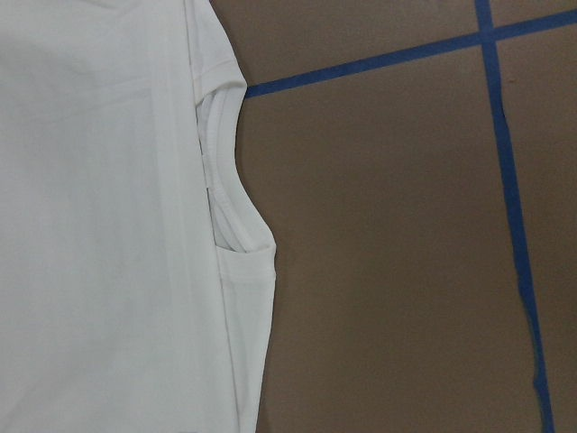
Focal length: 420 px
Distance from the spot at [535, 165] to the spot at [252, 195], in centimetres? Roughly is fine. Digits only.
22
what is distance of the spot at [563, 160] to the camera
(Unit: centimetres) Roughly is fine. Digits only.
30
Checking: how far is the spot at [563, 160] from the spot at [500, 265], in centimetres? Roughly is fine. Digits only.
9
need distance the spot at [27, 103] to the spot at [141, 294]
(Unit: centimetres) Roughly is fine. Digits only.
24
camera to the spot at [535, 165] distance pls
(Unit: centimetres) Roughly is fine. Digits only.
30
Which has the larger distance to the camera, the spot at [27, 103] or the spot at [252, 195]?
spot at [27, 103]
